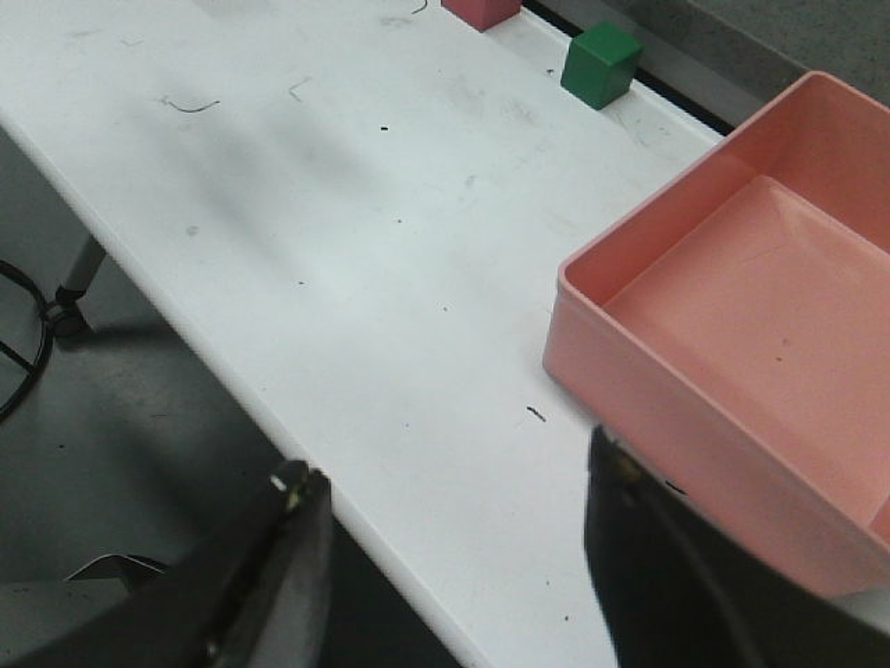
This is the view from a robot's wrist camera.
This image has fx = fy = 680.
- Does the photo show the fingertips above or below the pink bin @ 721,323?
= below
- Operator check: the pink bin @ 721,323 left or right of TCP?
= right
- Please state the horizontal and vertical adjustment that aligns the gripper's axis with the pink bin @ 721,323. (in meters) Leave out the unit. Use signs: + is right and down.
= (0.200, 0.111)
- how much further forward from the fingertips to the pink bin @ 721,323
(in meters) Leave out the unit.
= 0.377
